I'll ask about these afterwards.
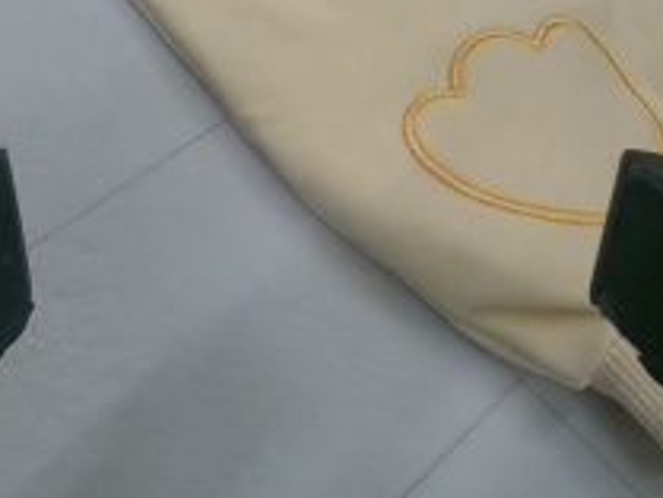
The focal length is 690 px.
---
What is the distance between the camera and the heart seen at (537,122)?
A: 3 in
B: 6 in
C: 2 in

B

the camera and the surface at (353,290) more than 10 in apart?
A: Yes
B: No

B

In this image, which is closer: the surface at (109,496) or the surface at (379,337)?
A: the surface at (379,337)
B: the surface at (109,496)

B

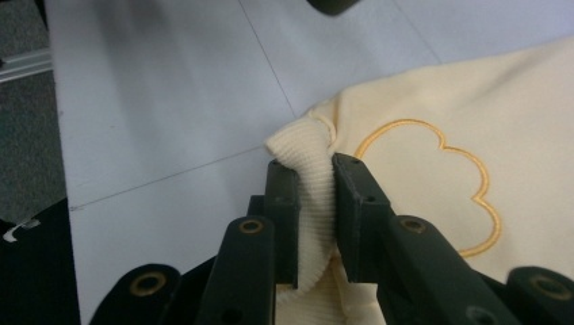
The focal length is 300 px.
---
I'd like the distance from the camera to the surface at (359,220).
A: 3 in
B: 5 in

A

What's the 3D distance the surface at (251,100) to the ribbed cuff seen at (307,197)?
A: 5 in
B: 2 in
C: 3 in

C

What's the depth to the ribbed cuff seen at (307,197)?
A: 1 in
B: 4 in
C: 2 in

B

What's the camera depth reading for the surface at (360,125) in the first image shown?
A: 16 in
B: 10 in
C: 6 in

C

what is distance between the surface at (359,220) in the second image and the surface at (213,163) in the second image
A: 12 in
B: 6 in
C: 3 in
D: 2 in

C

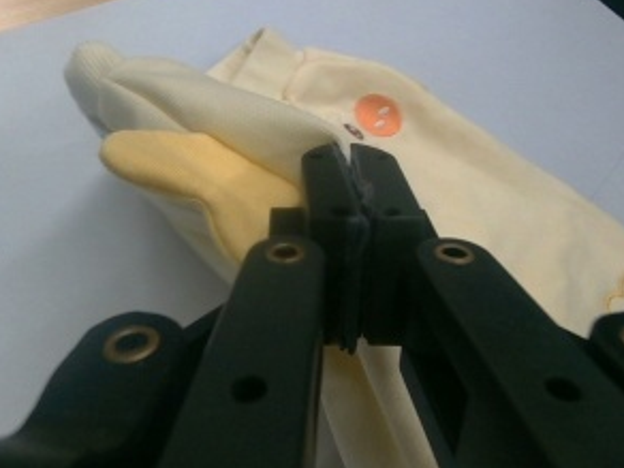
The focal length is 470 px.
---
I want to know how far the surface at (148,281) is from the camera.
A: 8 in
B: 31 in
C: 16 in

A

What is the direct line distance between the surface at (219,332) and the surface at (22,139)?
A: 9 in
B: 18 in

A

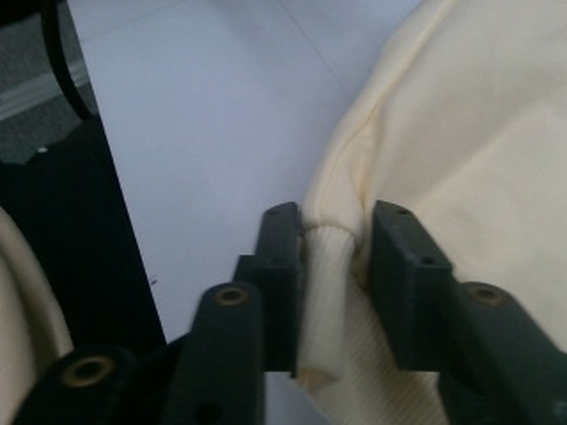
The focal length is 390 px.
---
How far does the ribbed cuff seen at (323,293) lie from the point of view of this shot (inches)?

3 in

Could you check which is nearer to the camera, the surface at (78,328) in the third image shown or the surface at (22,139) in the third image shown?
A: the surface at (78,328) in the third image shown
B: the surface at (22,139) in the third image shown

A

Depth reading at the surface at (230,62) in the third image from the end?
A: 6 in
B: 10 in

A

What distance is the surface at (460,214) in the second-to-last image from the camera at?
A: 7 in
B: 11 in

B

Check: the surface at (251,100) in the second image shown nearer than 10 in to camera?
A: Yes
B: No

A

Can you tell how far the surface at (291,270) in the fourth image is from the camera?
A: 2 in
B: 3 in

B

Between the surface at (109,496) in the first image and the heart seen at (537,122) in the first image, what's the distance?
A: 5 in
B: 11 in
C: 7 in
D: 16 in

A

